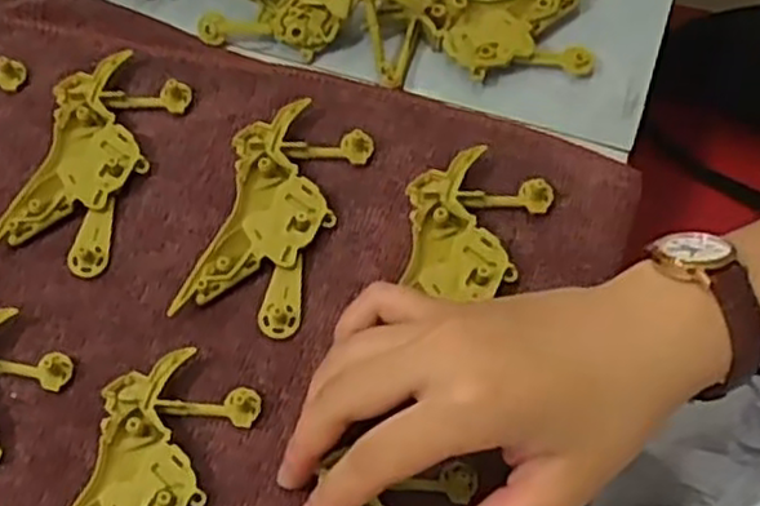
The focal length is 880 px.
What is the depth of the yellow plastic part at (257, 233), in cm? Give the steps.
Opposite edges: (168, 315), (370, 136)
True size: about 11.1 cm
Size in the image = sqrt((370 - 168)^2 + (315 - 136)^2) = 270 px
Distance from the camera = focal length * true size / size in the image = 880 * 11.1 / 270 = 36.2 cm
